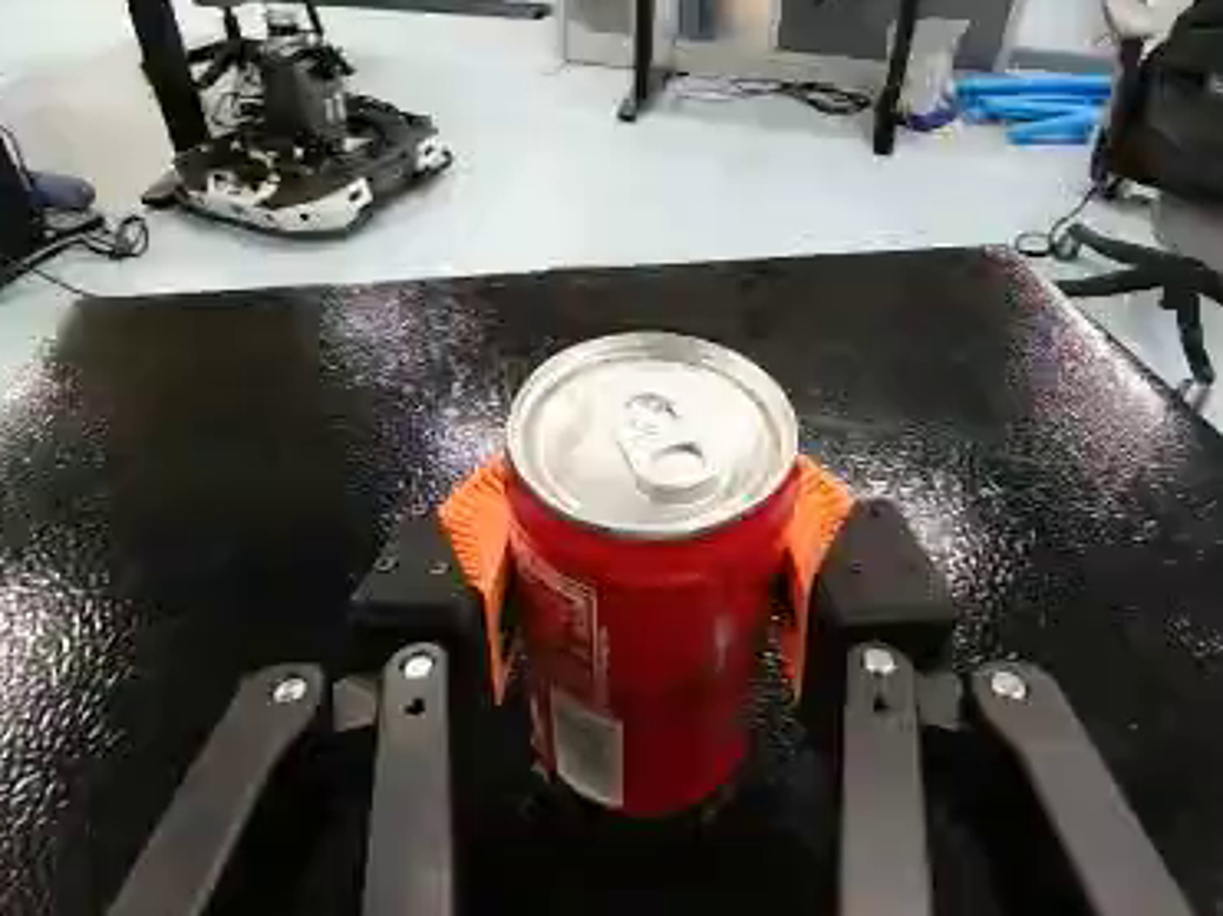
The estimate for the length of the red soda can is 11.0 centimeters.
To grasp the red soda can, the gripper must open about 4.8 centimeters.
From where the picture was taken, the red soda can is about 13.5 centimeters away.
